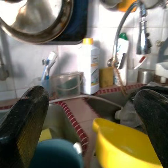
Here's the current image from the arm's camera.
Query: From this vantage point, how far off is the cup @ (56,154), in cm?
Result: 20 cm, roughly.
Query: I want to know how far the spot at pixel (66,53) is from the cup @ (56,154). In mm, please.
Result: I get 458 mm.
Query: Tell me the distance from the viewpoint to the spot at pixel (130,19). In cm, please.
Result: It's 67 cm away.
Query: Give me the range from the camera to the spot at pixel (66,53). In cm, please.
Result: It's about 59 cm away.
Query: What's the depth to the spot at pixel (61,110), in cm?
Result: Roughly 50 cm from the viewpoint.
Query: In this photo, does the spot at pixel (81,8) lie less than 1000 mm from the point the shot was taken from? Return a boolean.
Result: True
